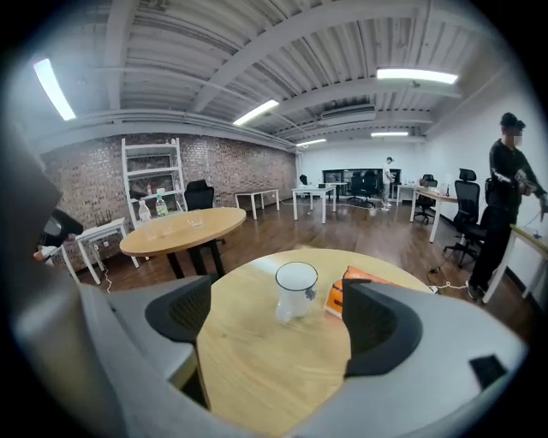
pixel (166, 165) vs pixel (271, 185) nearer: Pixel (166, 165).
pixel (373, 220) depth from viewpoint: 2.57 metres.
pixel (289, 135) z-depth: 4.28 metres.
